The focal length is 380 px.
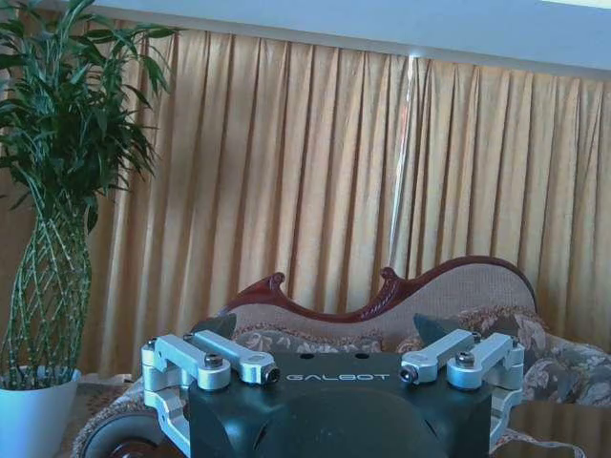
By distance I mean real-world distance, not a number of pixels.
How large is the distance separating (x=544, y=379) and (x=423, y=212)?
1316 mm

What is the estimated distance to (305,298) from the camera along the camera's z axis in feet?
7.990

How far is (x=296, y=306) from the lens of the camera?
1.907m

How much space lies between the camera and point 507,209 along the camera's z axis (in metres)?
2.560

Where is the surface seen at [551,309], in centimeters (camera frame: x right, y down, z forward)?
(166.6, 51.5, 254.2)

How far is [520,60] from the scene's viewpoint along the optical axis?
94.63 inches

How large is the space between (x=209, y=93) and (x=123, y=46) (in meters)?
0.685

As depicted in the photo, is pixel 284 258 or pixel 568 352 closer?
pixel 568 352

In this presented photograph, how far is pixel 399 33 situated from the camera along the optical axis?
212.0cm

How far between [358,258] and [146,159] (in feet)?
4.588

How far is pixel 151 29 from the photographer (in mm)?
1819

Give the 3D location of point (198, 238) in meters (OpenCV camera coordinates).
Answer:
(-0.703, 0.026, 2.439)

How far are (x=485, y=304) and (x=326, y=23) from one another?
171.5cm

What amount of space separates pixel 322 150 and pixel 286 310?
1.115 m

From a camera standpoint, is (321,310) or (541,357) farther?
(321,310)

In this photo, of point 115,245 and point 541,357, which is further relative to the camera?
point 115,245

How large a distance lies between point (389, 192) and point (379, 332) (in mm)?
1064

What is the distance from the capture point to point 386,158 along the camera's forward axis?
2.480m

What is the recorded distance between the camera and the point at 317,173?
8.060 ft

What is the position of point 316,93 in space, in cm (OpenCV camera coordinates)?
(6.5, -92.7, 246.7)

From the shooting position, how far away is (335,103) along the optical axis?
247.5 centimetres
